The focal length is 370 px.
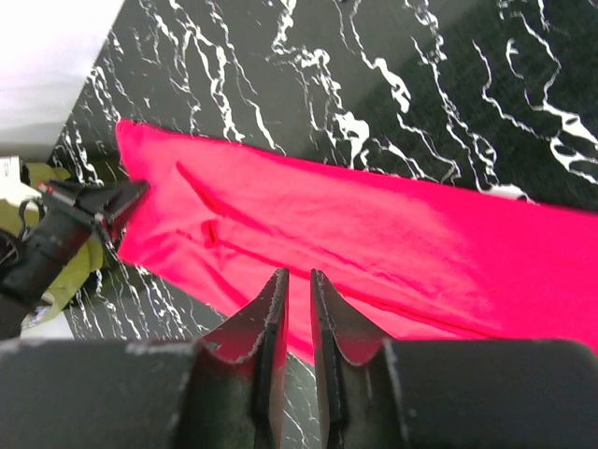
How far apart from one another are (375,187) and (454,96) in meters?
0.099

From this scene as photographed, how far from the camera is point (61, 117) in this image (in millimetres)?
653

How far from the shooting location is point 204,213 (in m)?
0.459

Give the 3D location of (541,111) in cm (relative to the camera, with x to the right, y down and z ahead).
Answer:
(17.0, -8.3, 25.7)

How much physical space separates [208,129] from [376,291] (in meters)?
0.281

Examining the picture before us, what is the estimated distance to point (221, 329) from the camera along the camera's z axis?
0.285 feet

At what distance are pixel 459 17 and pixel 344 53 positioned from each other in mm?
100

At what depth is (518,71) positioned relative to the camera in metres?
0.260

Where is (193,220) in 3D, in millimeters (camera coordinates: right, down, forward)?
(-141, -11, 473)

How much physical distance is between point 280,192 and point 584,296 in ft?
0.924

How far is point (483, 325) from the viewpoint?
12.00 inches

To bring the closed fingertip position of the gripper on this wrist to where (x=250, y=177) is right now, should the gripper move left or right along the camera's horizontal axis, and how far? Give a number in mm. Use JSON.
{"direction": "left", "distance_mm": 58}

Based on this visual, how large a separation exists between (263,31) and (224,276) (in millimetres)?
288

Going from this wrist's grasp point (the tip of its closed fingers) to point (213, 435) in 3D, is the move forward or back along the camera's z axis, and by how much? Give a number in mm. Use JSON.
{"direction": "back", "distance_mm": 105}

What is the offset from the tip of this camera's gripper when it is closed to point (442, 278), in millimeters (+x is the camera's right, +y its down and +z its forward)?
(124, 24, 170)

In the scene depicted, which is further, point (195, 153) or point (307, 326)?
point (195, 153)

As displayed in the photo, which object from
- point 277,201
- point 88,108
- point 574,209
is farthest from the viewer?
point 88,108

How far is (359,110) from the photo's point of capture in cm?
33.6

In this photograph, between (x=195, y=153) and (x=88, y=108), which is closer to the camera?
(x=195, y=153)

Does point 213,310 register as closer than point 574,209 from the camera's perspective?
No

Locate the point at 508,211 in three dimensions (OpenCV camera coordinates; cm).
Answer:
(15.8, -1.3, 27.9)

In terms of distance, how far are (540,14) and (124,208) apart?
1.606ft

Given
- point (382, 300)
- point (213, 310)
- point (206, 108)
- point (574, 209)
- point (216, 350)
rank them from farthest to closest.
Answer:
point (213, 310) → point (206, 108) → point (382, 300) → point (574, 209) → point (216, 350)

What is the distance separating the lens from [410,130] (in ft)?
1.025

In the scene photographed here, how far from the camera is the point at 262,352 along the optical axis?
0.233ft

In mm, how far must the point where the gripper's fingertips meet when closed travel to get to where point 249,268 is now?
301

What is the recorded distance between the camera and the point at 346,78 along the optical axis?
338mm
